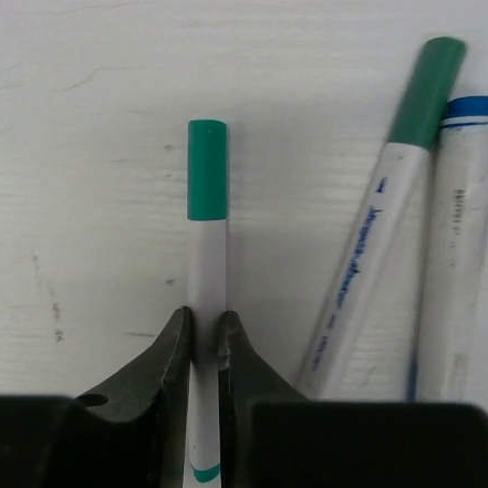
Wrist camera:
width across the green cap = 0.012 m
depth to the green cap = 0.131 m
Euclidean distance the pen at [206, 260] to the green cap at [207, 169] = 0.028 m
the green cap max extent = 0.030 m
